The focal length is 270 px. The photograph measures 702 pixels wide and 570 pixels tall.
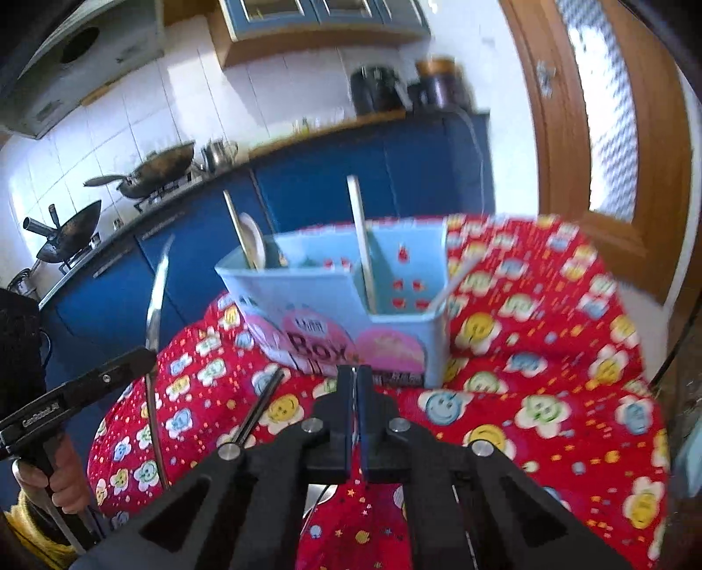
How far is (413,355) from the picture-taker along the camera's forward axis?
180 mm

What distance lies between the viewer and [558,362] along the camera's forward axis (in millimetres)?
180

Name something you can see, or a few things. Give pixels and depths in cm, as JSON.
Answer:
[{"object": "steel utensil", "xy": [157, 298], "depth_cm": 15.5}, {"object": "wooden chopstick", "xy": [237, 228], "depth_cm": 24.0}, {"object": "box", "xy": [316, 285], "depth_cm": 16.8}, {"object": "dark chopstick", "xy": [261, 403], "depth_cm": 22.2}]

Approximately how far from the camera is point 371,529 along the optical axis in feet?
0.388

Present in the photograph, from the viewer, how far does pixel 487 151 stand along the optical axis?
45.61 inches

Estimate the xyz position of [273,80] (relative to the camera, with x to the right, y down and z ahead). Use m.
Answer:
(-0.377, -1.080, 0.917)

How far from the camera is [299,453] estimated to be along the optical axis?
66 millimetres

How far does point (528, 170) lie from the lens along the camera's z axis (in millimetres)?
1056

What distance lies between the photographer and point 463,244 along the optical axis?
1.136ft

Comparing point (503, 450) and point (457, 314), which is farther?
point (457, 314)

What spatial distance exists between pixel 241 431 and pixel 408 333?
0.164 metres

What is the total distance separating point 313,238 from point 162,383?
273 mm

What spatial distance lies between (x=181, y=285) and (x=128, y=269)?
0.581ft

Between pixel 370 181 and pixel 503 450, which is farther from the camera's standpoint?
pixel 370 181

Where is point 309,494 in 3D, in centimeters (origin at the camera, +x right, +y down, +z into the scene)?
(-2.8, 12.7, 14.7)

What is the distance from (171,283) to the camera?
65.1 cm

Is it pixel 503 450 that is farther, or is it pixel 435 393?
pixel 435 393

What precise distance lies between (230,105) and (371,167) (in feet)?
2.469
